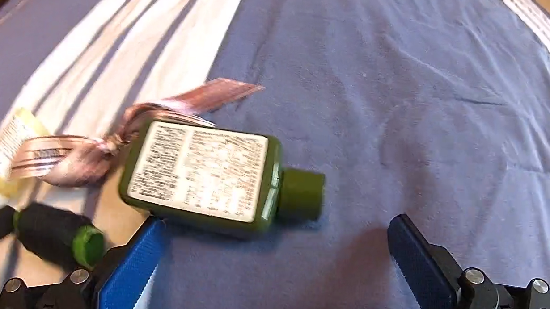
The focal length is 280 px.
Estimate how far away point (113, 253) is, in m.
0.08
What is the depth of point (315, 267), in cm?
10.2
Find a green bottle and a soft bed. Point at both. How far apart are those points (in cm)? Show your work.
Green bottle: pixel (204, 178), depth: about 10.0 cm
Soft bed: pixel (432, 64), depth: about 17.7 cm
Offset in the image plane: about 16.2 cm
Depth offset = 17.7 - 10.0 = 7.7 cm
Total distance = sqrt(offset in the image plane^2 + depth offset^2) = sqrt(16.2^2 + 7.7^2) = 17.9 cm
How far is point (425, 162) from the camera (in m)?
0.13
